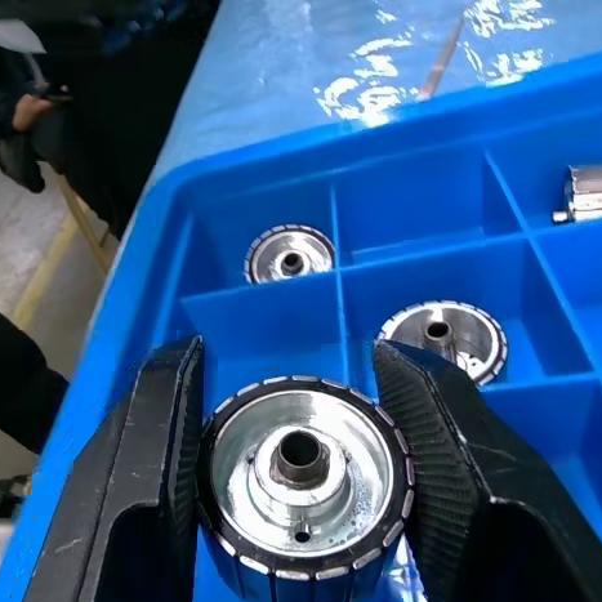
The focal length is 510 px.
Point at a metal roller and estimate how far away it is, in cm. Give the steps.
Location: (460, 331)
Edges: (401, 310), (505, 359)
Span in pixels = √((505 - 401)² + (359 - 310)²) = 115 px
True span ≈ 3.2 cm
Distance = focal length · true span / span in pixels = 510 · 3.2 / 115 = 14.2 cm
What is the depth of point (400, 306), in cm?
16.3
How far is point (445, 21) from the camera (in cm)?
35.5
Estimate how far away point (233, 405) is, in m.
0.09
